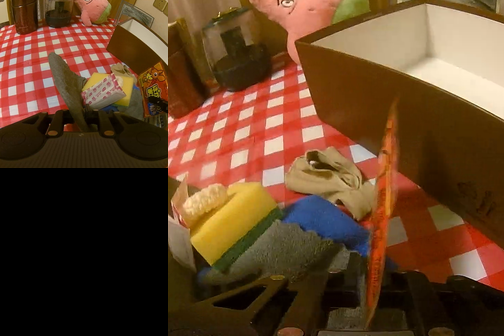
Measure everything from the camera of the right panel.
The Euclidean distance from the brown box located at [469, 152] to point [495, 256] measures 9.8 cm.
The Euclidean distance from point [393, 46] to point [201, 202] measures 33.2 cm.
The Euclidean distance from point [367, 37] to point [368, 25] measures 1.8 cm.
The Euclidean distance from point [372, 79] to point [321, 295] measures 17.0 cm.
